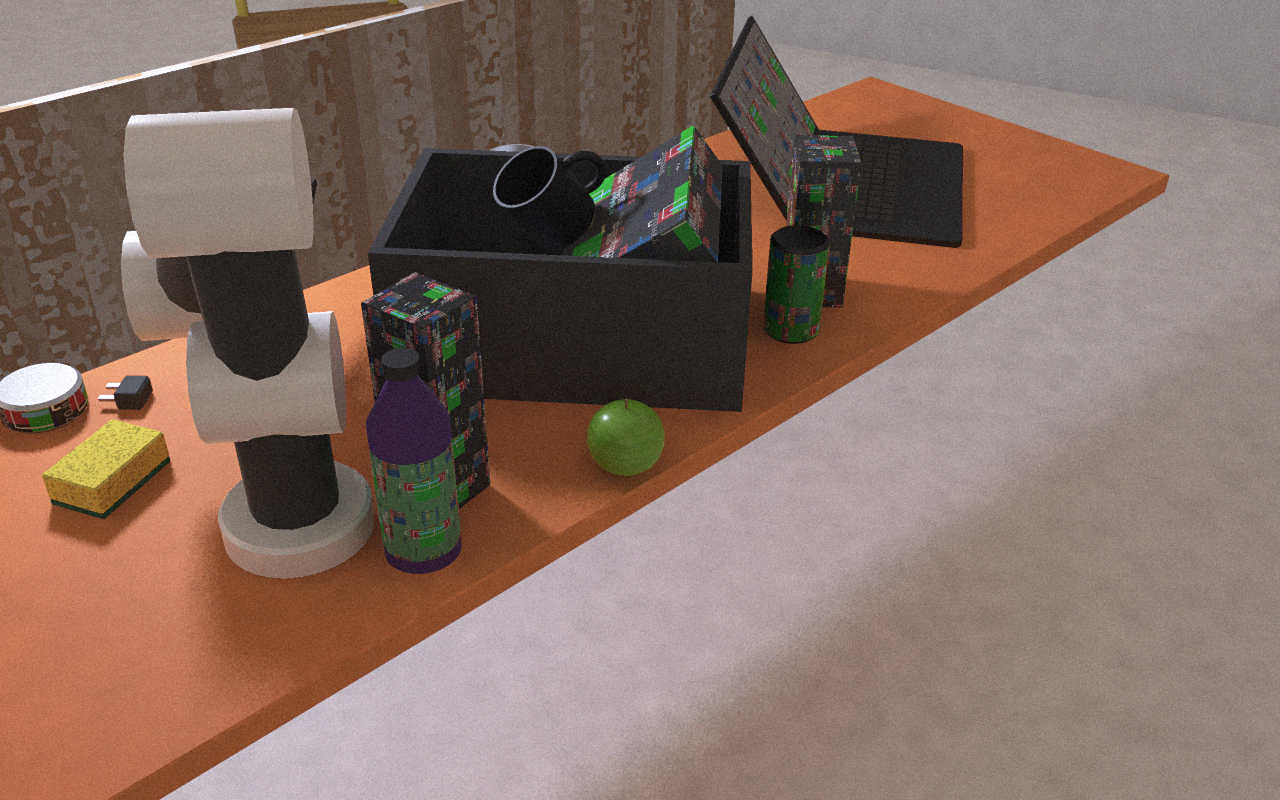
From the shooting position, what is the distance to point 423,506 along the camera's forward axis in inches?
39.64

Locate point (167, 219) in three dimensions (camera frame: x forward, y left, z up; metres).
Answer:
(0.821, 0.326, 0.125)

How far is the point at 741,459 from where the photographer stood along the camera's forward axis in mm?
2293

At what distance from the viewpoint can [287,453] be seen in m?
0.998

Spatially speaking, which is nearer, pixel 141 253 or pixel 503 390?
pixel 141 253

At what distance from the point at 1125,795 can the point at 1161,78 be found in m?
2.813

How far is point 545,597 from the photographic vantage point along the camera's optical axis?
77.95 inches

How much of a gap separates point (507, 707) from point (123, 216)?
88.7cm

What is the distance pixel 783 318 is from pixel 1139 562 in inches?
42.41

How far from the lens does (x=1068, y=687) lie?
1.836 meters

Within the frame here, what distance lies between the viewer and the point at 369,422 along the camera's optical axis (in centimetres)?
98.2

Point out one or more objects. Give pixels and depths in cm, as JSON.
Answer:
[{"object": "bottle", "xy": [413, 469], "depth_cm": 98.2}, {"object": "can", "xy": [42, 398], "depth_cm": 119.9}]

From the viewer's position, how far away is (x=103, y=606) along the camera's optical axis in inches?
39.81

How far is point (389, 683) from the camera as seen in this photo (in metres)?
1.824

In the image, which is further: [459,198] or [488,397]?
[459,198]

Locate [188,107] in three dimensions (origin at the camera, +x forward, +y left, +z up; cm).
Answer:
(160.9, 61.0, 39.5)

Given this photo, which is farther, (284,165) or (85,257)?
(85,257)

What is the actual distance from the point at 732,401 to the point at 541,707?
0.751 metres
